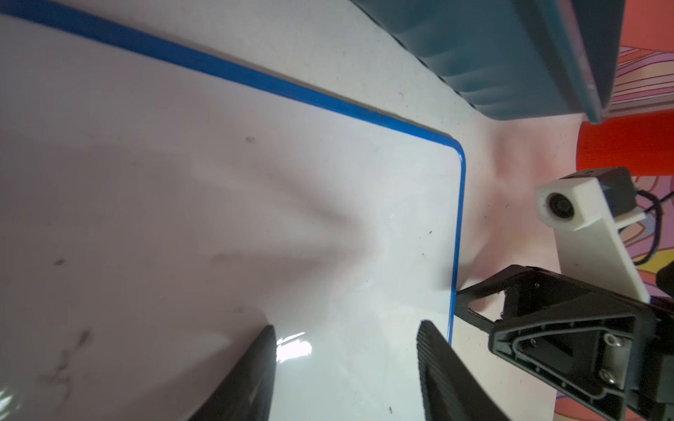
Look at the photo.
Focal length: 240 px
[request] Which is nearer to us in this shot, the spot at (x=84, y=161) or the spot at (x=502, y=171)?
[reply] the spot at (x=84, y=161)
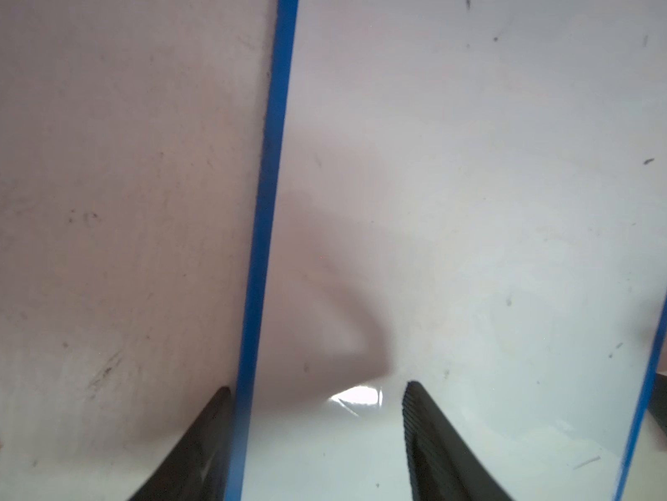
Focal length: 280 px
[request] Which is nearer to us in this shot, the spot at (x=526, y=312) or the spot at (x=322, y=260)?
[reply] the spot at (x=322, y=260)
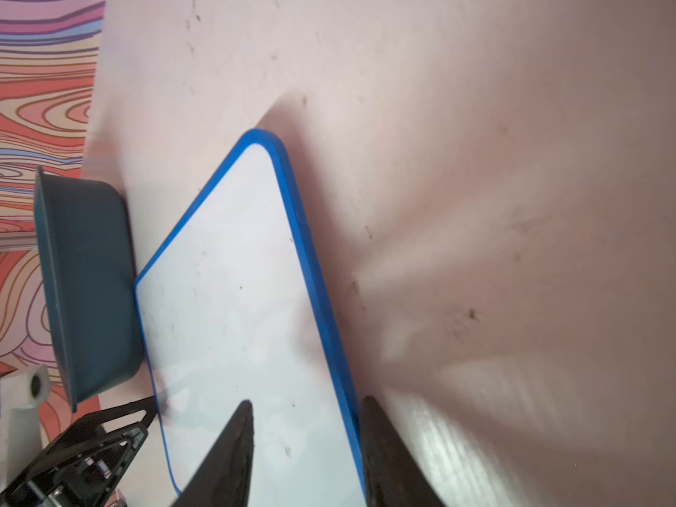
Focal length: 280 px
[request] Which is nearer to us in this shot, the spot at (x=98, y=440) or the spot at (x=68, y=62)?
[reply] the spot at (x=98, y=440)
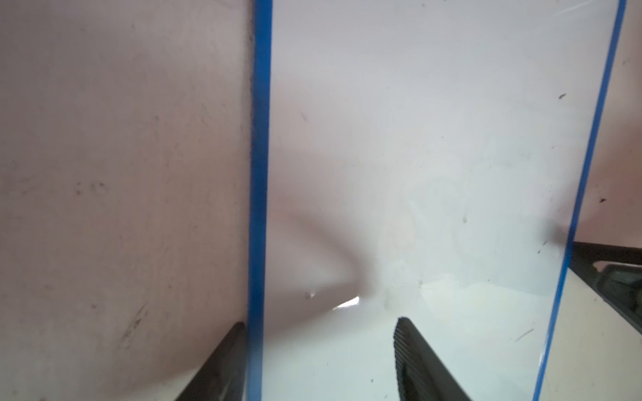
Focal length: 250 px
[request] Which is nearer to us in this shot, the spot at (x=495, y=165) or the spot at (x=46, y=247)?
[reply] the spot at (x=46, y=247)
